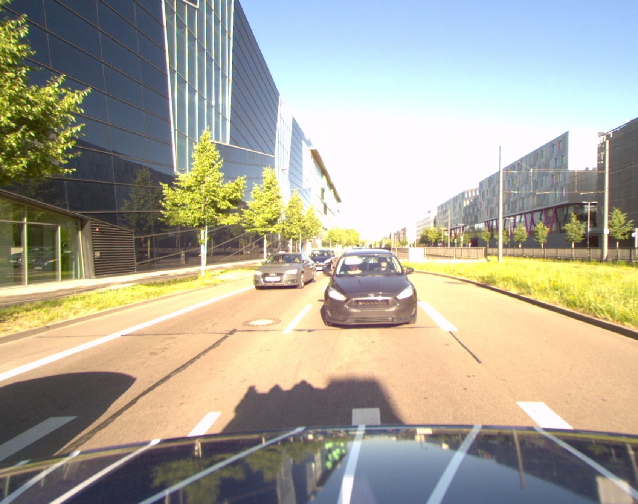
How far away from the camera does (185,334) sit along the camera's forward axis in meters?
7.25

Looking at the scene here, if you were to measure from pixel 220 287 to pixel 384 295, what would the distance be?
35.9ft

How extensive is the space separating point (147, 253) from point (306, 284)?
9791 mm

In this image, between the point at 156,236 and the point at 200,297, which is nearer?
the point at 200,297

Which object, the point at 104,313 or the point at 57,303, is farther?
the point at 57,303

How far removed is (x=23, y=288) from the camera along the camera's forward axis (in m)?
13.8

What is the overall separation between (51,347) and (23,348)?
44 cm

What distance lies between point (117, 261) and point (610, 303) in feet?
69.4

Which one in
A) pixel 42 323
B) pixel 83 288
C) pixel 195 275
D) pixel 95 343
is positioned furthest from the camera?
pixel 195 275

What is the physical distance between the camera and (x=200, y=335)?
7076 millimetres

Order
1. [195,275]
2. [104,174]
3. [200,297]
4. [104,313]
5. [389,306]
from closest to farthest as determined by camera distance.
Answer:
[389,306] → [104,313] → [200,297] → [104,174] → [195,275]

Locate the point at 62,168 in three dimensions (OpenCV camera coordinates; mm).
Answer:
(-5064, -1682, 7664)

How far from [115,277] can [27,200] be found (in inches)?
202

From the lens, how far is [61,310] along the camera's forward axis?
32.2 feet

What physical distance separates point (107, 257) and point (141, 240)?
6.36ft

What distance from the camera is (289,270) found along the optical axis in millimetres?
12859

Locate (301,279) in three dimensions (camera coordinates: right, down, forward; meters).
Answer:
(-0.55, 1.04, 12.86)

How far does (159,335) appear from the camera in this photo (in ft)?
24.0

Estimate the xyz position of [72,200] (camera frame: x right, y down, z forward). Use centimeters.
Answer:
(-978, -209, 1533)

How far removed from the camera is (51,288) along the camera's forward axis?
46.3 feet

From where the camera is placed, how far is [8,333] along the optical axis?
7.46m

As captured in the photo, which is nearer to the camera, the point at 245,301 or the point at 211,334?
the point at 211,334

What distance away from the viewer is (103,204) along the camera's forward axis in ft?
55.6
